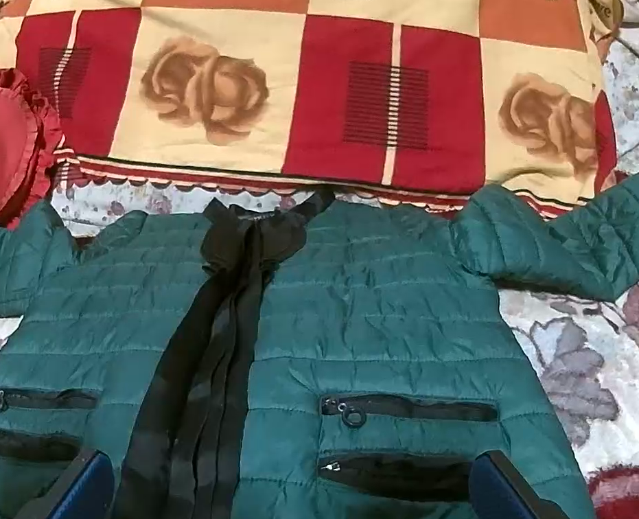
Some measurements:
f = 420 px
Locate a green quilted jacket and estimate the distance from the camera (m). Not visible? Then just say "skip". [351, 396], 0.25 meters
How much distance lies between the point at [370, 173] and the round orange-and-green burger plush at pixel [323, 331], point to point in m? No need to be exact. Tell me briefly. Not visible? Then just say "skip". skip
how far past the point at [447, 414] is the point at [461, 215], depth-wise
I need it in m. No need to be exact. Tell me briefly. Just about 0.19 meters.
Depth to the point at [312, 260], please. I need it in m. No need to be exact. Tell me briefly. Approximately 0.41 meters.
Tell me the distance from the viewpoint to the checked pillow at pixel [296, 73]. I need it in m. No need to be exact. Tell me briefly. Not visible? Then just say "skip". Depth: 0.58 meters.
